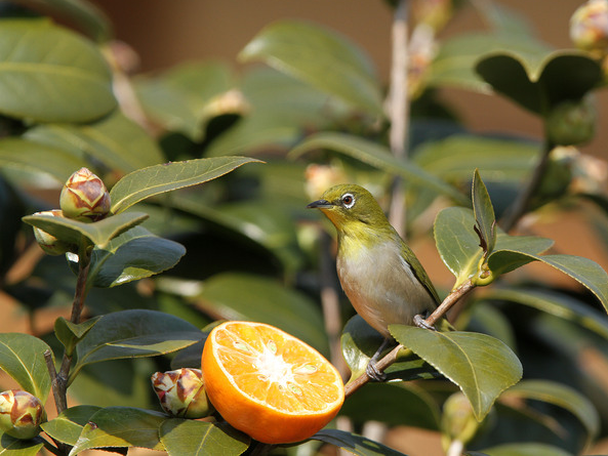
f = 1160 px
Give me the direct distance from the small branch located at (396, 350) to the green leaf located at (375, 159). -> approx. 13.9 cm
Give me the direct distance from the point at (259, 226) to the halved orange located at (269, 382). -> approx. 19.2 cm
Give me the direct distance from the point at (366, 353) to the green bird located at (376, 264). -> approx. 5.7 cm
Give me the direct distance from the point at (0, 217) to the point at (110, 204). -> approx. 16.5 cm
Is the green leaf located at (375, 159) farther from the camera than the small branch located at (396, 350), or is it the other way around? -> the green leaf
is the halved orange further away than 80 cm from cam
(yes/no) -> no
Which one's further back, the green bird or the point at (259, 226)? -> the point at (259, 226)
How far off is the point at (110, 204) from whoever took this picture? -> approx. 37.7 cm
